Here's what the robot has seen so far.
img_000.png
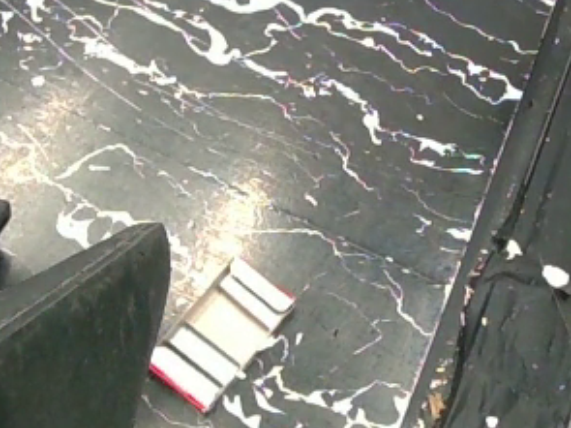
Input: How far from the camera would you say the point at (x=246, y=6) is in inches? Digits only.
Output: 18.6
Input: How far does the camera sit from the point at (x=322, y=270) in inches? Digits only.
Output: 16.2
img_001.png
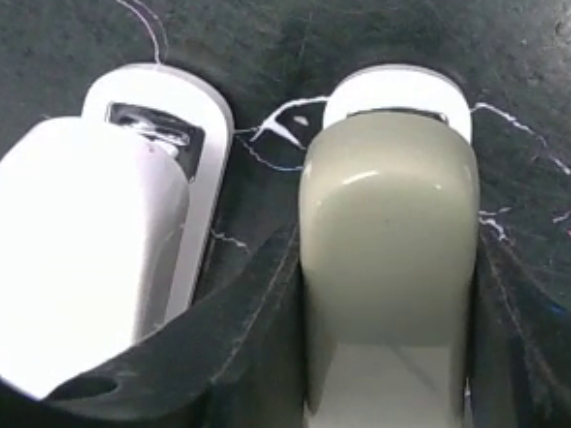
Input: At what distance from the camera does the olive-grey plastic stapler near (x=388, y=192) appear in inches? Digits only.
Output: 4.4
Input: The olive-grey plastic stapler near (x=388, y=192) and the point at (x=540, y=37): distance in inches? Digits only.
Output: 2.3
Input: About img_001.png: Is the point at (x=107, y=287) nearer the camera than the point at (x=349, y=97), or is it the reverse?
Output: point at (x=107, y=287)
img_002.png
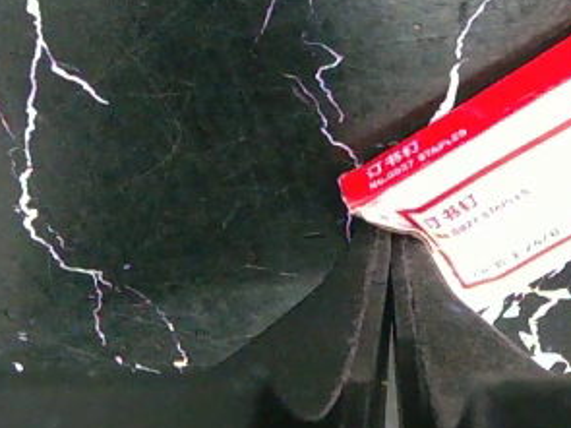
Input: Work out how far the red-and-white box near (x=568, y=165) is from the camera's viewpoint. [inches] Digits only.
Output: 4.9
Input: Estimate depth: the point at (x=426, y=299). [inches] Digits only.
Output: 4.0
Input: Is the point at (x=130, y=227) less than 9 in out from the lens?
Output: Yes
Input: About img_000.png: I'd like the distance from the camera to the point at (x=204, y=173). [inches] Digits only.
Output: 16.8
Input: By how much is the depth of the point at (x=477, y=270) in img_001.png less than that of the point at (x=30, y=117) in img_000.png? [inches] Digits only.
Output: 12.2
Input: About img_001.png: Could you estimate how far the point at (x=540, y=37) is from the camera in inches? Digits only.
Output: 5.7
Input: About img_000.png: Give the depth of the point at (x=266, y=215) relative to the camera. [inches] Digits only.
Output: 16.5
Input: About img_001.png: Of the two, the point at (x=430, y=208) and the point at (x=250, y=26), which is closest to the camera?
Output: point at (x=430, y=208)
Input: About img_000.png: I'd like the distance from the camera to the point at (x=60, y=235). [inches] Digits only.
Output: 16.1
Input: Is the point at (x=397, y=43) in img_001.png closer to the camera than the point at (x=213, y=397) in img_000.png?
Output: Yes
